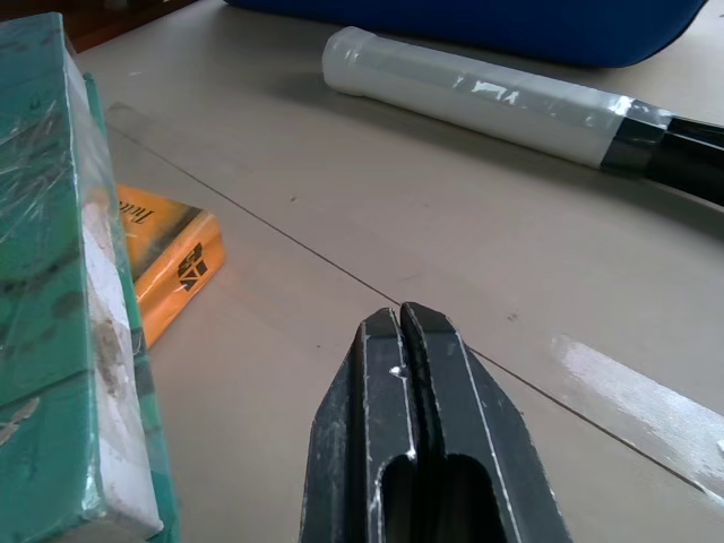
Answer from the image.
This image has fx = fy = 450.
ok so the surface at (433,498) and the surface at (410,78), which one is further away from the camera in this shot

the surface at (410,78)

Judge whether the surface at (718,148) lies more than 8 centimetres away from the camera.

yep

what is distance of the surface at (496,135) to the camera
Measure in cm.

21.5 centimetres

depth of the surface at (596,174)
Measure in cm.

19.3 centimetres

